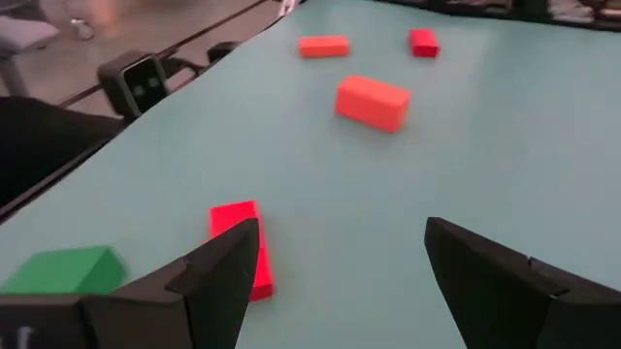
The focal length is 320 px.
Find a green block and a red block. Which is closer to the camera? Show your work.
Green block: at (76, 270), depth ≈ 15.8 cm
Red block: at (372, 101), depth ≈ 26.6 cm
Compare the depths: 15.8 < 26.6
Closer: green block
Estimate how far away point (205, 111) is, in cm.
29.0
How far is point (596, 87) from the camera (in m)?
0.341
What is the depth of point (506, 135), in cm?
27.6
